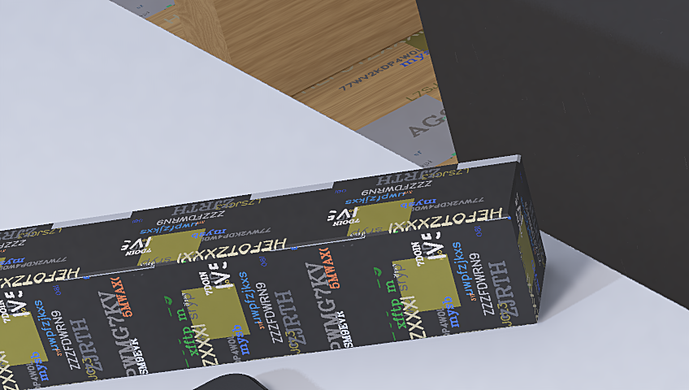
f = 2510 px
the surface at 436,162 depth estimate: 2.693 m
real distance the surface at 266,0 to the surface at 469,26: 1.577 m
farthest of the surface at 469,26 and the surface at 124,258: the surface at 469,26
